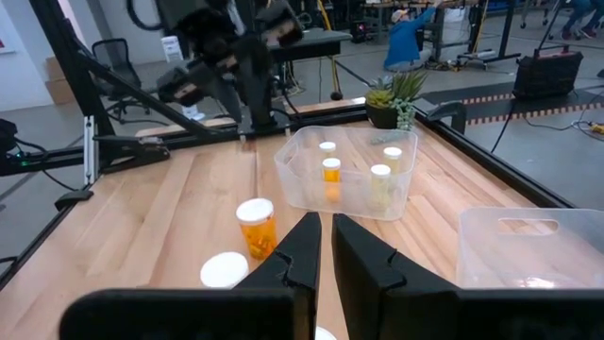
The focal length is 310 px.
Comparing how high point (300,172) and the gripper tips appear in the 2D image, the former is higher.
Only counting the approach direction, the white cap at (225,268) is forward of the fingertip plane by 140 mm.
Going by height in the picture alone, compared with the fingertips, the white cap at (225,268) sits lower.
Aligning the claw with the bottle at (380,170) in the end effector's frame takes 99 mm right and 88 mm down.
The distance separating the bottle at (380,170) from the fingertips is 323 mm.
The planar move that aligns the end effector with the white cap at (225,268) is 81 mm left and 130 mm down.
